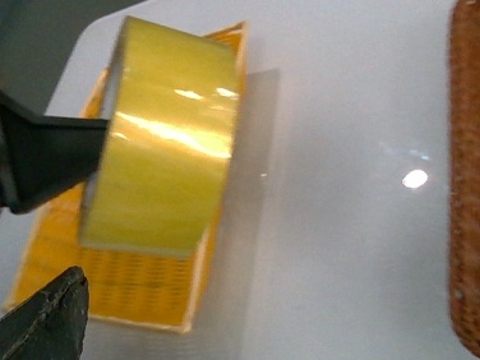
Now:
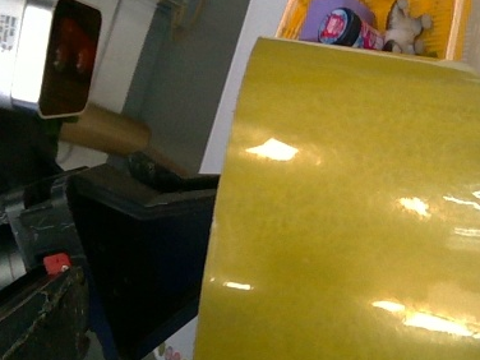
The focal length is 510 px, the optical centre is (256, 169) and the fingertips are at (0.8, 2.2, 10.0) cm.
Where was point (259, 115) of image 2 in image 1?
[137, 50]
